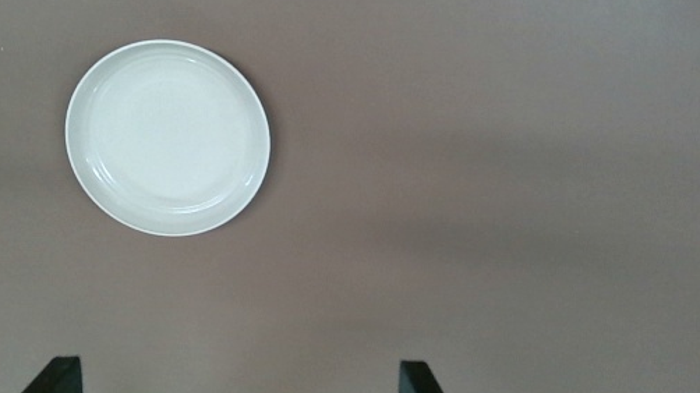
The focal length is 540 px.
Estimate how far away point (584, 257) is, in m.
0.59
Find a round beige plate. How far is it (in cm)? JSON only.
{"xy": [169, 137], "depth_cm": 54.6}
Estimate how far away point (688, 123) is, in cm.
54.2
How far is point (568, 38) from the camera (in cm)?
51.5
